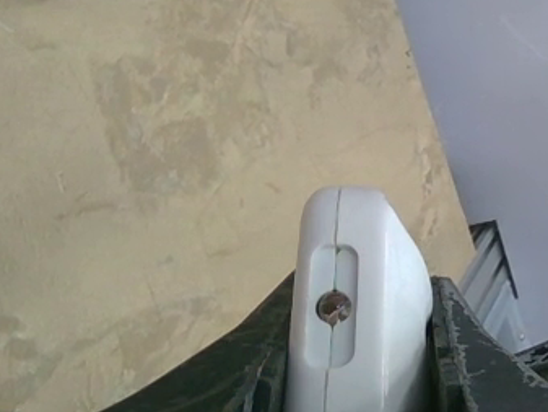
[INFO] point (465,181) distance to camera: 76.1 cm
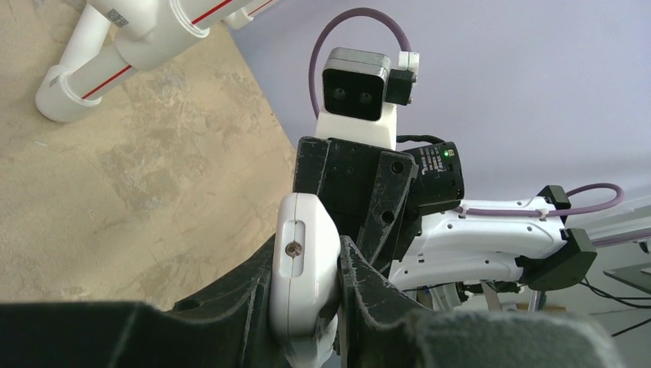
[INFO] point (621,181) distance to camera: 67.4 cm
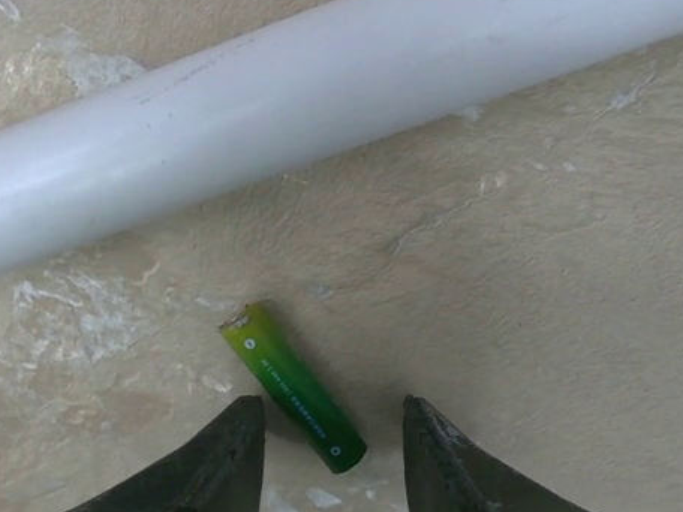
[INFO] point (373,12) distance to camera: 11.0 cm
